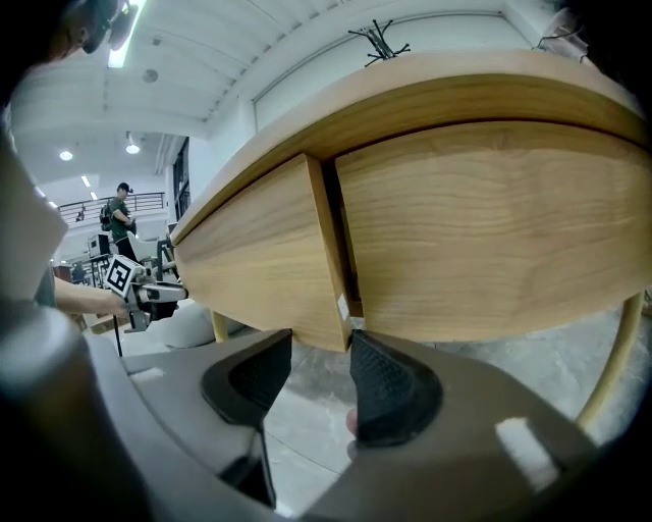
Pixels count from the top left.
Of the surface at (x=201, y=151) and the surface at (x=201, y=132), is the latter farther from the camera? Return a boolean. false
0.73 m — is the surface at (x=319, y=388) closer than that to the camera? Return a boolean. true
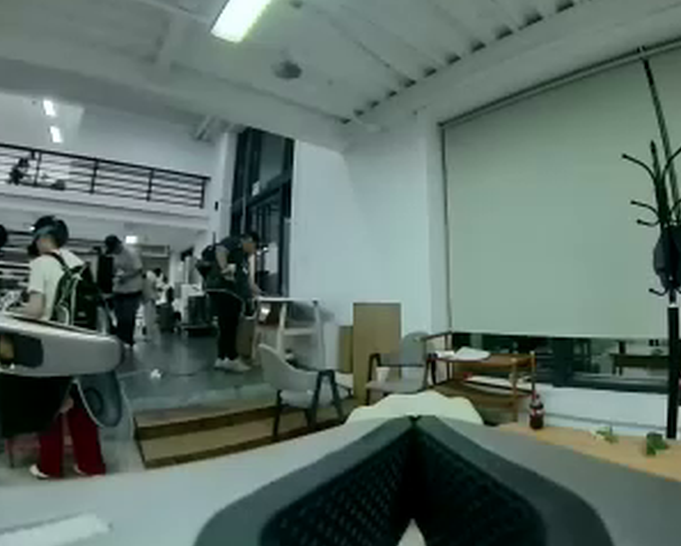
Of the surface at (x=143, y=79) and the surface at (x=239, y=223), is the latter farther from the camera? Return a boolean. true
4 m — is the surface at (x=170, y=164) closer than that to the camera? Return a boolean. false
